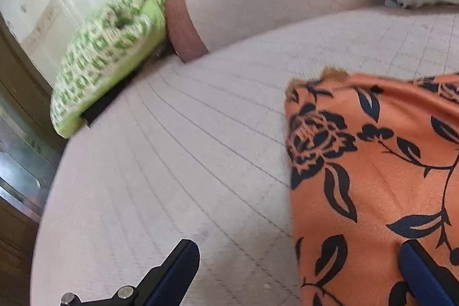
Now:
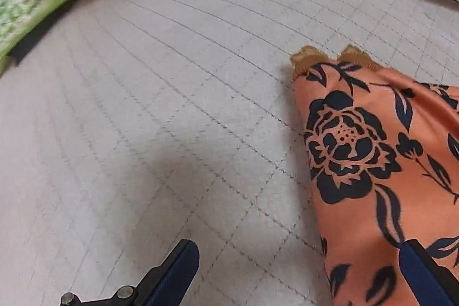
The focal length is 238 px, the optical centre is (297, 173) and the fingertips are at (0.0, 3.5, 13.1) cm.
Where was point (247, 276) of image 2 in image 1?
[241, 271]
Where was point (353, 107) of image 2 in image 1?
[316, 111]
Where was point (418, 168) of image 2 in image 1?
[379, 147]
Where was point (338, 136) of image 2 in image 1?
[301, 135]
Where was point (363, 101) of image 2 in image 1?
[327, 105]
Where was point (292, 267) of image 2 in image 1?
[281, 262]
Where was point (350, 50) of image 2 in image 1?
[325, 72]
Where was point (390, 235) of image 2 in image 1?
[338, 204]
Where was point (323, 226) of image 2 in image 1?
[292, 212]
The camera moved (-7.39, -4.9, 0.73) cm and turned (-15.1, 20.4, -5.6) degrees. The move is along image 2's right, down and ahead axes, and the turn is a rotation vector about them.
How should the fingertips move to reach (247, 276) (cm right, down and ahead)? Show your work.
Match in image 1: (241, 271)
Lens distortion: large, but it has little effect on this depth
With the camera's turn undone = (241, 271) rotated by (15.1, -20.4, 5.6) degrees = (139, 202)
Shift in x = 139 − 247 = -108 px
Pixels from centre = 139 − 297 = -158 px
Depth = (focal length × move right − pixels from centre × move ahead) / shift = (238 × (-7.39) − (-158) × 0.73) / (-108) = (-1758.82 − (-115.34)) / (-108) = -1643.48 / (-108) = 15.2 cm
Right of the camera ≈ -3.5 cm
Down from the camera ≈ 7.2 cm
From the fingertips = (right, down, depth) − fingertips = (-3.5, 7.2, 15.2) − (0.0, 3.5, 13.1) = (-3.5, 3.7, 2.1) cm
Between the fingers? no
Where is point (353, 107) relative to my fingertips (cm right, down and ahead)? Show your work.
Match in image 1: (316, 111)
Lens distortion: small
With the camera's turn undone = (316, 111) rotated by (15.1, -20.4, 5.6) degrees = (237, 31)
Shift in x = 237 − 353 = -116 px
Pixels from centre = 237 − 297 = -60 px
Depth = (focal length × move right − pixels from centre × move ahead) / shift = (238 × (-7.39) − (-60) × 0.73) / (-116) = (-1758.82 − (-43.8)) / (-116) = -1715.02 / (-116) = 14.8 cm
Right of the camera ≈ 3.7 cm
Down from the camera ≈ -4.3 cm
From the fingertips = (right, down, depth) − fingertips = (3.7, -4.3, 14.8) − (0.0, 3.5, 13.1) = (3.7, -7.8, 1.7) cm
Between the fingers? no
